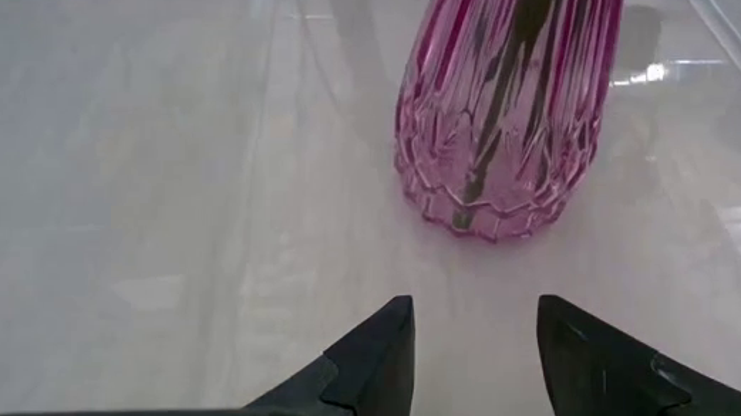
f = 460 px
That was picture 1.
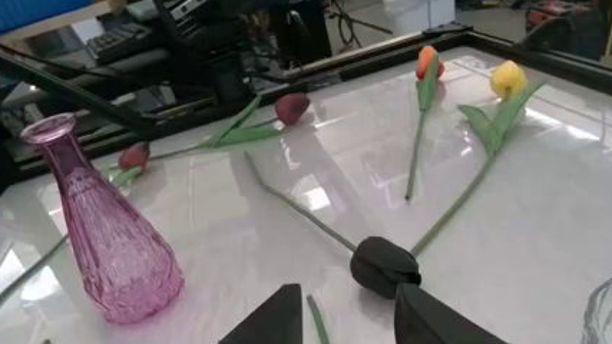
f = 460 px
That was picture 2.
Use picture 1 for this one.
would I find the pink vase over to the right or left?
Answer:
right
